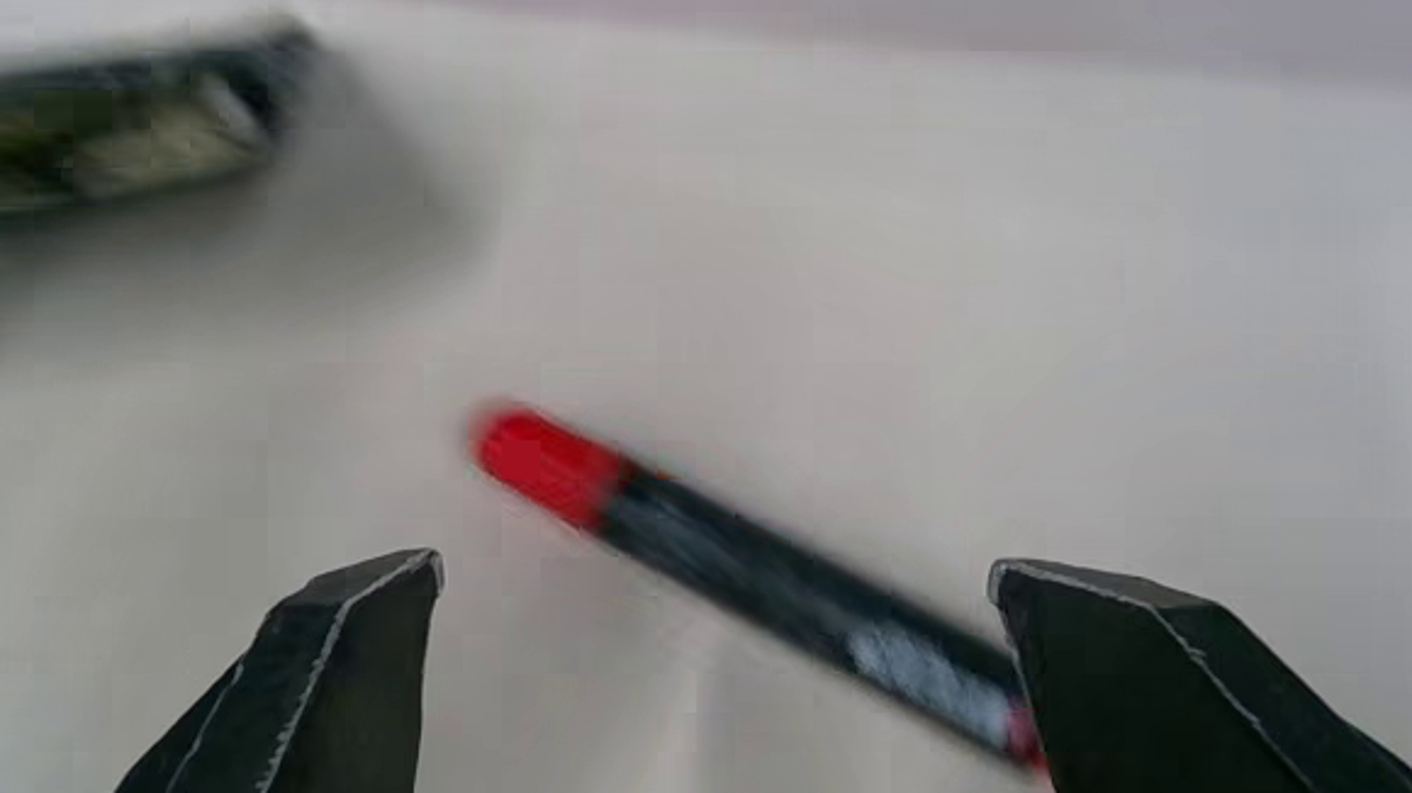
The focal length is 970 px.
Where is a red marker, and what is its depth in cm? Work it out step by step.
Position in the image: (682, 533)
Edges: (745, 619), (788, 540)
Span in the image = sqrt((788 - 745)^2 + (619 - 540)^2) = 90 px
Physical span ≈ 1.7 cm
Distance from the camera = focal length * physical span / span in the image = 970 * 1.7 / 90 = 18.3 cm
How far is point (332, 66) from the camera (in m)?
0.292
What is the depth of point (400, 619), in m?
0.087
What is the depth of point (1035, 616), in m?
0.096
